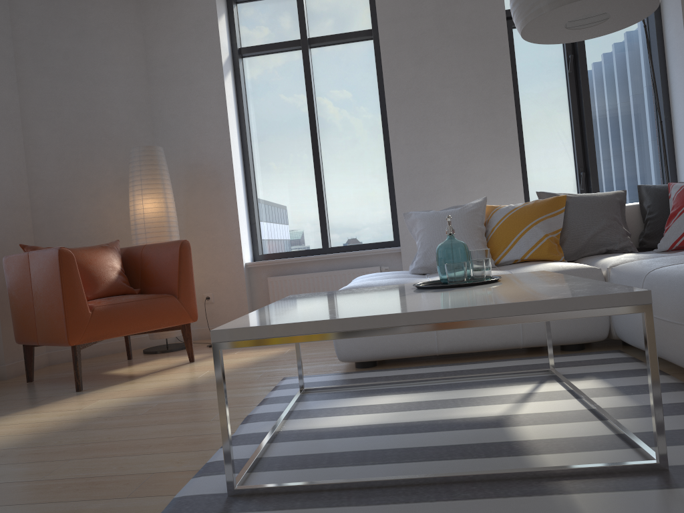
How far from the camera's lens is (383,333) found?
4.86 feet

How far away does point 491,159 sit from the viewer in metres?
4.67

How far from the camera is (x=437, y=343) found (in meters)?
2.92

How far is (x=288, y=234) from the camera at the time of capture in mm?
5327

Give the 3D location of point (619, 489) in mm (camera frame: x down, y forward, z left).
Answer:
(527, 1342, -629)

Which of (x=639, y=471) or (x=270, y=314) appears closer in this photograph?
(x=639, y=471)

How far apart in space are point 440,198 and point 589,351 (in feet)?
6.86

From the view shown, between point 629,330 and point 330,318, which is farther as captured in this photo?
point 629,330

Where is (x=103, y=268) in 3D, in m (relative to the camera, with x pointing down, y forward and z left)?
(0.08, 3.70, 1.49)

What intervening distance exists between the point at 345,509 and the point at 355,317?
0.45 meters

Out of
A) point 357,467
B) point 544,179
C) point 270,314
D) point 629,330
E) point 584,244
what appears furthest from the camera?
point 544,179

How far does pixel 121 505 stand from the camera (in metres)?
1.58

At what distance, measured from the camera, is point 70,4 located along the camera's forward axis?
460cm

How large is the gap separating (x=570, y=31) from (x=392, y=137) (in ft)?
7.38

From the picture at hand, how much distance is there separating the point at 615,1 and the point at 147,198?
3.30 metres

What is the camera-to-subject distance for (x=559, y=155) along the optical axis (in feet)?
16.6

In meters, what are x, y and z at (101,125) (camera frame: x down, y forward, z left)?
(-1.04, 4.70, 1.90)

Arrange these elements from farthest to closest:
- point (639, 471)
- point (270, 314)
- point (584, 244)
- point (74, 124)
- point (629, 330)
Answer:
point (74, 124)
point (584, 244)
point (629, 330)
point (270, 314)
point (639, 471)

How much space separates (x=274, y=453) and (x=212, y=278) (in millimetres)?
3240

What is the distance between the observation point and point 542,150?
5081 mm

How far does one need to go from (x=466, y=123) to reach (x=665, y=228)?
1840 millimetres

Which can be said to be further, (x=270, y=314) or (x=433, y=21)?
(x=433, y=21)

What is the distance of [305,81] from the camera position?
5.16m
